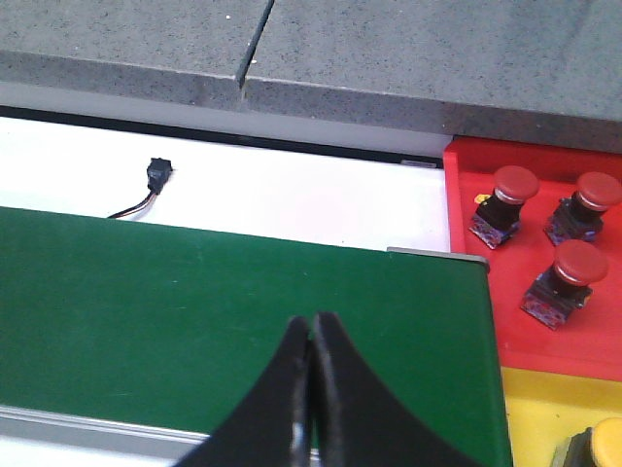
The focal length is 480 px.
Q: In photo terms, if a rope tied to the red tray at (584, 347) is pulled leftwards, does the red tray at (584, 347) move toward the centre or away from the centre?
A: toward the centre
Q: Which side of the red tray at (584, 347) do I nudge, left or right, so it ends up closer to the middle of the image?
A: right
